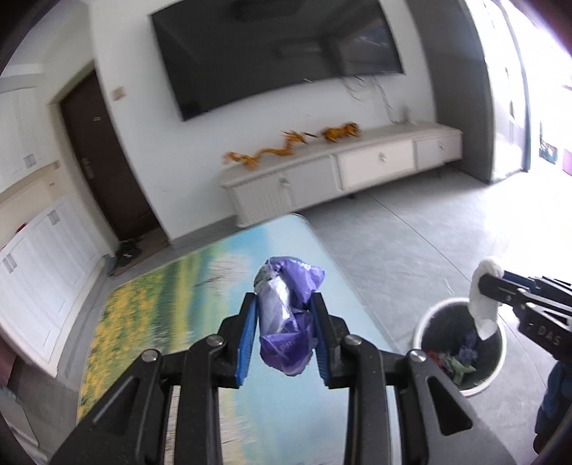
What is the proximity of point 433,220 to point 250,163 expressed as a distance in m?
1.095

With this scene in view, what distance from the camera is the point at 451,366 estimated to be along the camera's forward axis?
38.9 cm

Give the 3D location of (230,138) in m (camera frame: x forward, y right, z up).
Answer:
(1.229, -0.327, 0.637)

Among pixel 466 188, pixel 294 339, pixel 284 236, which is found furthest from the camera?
pixel 466 188

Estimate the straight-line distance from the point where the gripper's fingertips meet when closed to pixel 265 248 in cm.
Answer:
31.2

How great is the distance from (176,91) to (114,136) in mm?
1161

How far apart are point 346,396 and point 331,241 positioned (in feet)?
3.204

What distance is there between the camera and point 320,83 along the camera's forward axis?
114.3cm

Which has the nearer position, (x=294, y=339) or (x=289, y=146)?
(x=294, y=339)

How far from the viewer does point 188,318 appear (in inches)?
13.36

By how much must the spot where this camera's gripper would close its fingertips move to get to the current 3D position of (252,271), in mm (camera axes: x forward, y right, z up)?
(264, -56, -20)

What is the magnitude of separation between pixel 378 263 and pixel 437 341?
50.4 centimetres

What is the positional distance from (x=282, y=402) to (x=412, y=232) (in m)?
1.077

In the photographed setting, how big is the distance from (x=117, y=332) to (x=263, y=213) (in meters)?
0.991

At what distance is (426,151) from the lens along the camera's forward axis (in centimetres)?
119.6

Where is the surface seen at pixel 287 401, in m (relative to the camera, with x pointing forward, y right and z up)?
(0.197, 0.005, -0.177)

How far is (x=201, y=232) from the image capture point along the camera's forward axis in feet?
5.058

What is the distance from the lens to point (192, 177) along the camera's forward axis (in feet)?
4.345

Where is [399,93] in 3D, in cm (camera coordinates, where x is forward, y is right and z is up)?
(122.6, 89.5, 113.2)

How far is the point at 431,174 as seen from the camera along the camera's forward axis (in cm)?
143.2

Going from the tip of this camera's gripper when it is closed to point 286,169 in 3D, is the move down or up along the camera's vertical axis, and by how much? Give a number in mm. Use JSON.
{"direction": "up", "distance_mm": 413}

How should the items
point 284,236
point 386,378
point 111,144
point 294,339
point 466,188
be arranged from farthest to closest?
point 111,144, point 466,188, point 284,236, point 294,339, point 386,378

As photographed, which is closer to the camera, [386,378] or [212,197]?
[386,378]

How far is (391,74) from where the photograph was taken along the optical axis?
113.3cm

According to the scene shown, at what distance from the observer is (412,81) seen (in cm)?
117.4

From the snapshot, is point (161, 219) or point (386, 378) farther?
point (161, 219)

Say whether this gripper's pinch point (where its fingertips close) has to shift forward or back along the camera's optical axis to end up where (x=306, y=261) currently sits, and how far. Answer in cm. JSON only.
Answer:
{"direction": "forward", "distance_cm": 24.6}
